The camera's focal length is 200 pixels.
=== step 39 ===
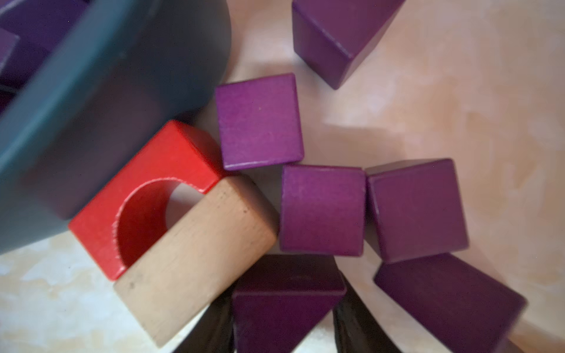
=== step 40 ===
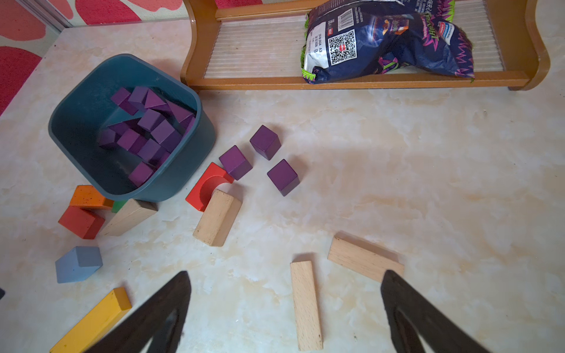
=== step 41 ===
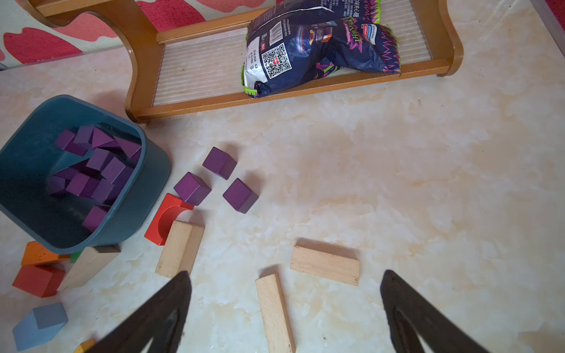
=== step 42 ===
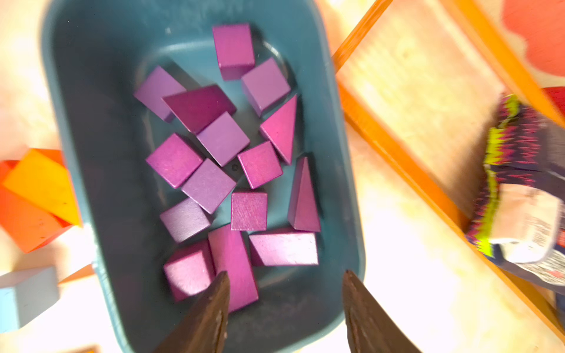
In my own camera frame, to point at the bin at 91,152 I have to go up.
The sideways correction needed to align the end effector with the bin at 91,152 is 112 millimeters to the left.
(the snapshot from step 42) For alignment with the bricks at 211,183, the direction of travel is left.
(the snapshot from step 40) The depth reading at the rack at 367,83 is 280 millimeters.
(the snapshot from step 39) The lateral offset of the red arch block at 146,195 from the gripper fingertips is 58 millimeters to the left.
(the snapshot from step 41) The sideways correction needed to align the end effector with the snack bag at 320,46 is 44 millimeters to the right.
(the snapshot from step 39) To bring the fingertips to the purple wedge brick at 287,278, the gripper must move 1 millimeter to the right, 16 millimeters up and 9 millimeters back.
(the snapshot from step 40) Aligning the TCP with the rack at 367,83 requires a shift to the right.
